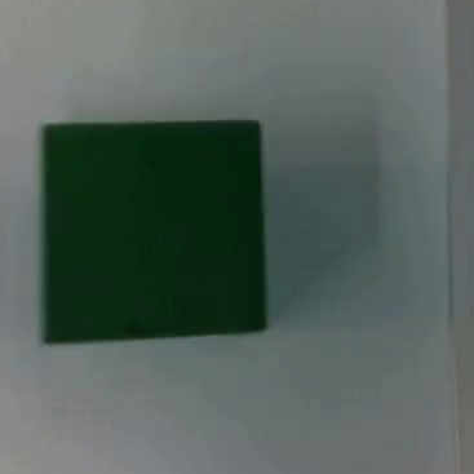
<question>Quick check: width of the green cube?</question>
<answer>0.050 metres</answer>
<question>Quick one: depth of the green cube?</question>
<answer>0.184 metres</answer>
